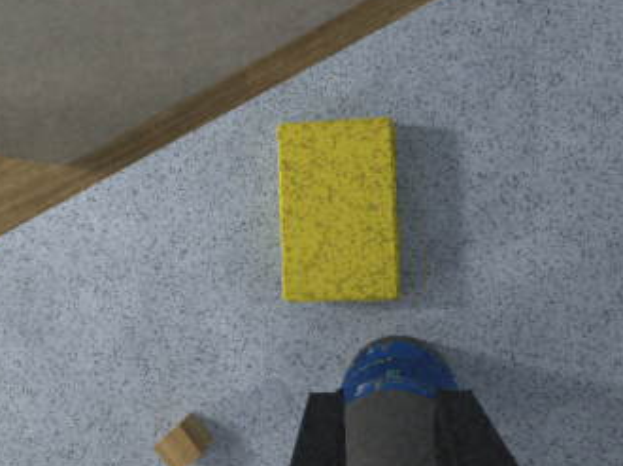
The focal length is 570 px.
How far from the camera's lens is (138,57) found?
0.867m

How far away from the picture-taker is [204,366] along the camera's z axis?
35.3cm

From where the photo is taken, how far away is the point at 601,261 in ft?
1.024

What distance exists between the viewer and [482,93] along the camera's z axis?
31.9 cm

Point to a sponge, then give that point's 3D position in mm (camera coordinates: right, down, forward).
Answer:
(338, 210), at (15, -13, 309)

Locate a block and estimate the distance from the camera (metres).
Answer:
(184, 444), 0.334 metres

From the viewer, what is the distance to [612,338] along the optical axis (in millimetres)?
313

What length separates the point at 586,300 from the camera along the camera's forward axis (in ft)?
1.032
